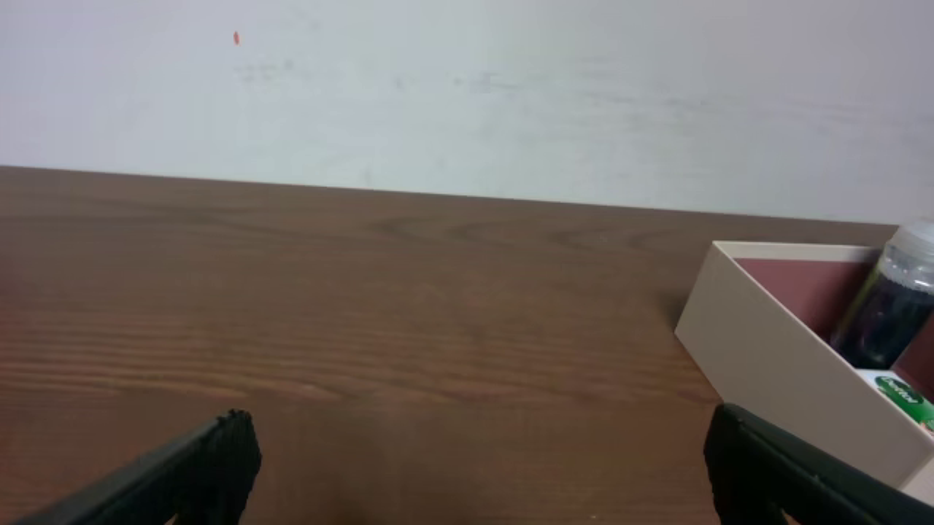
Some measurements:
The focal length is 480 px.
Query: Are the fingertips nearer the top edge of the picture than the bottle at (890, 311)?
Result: no
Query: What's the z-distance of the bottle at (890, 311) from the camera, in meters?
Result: 0.349 m
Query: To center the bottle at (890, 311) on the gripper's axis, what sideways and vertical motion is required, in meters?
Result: right 0.313 m and down 0.114 m
